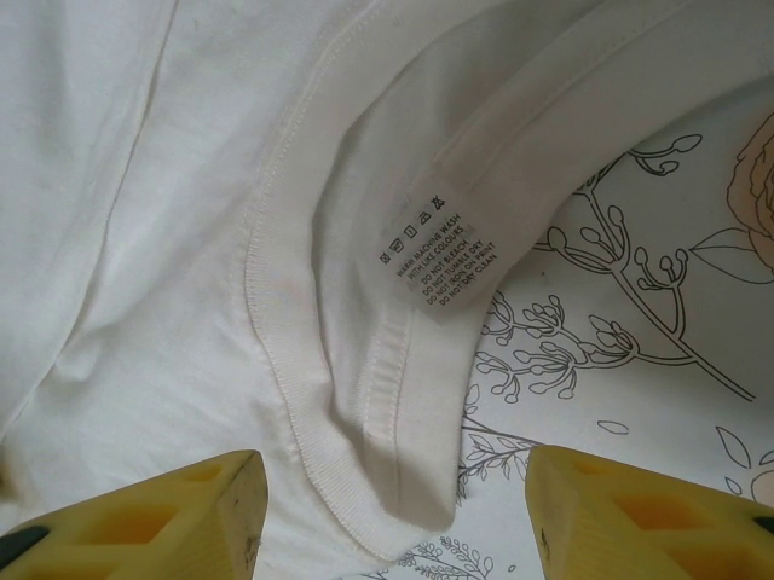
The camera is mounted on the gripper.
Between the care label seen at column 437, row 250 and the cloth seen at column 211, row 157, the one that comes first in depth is the care label.
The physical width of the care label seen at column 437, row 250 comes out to 27 mm.
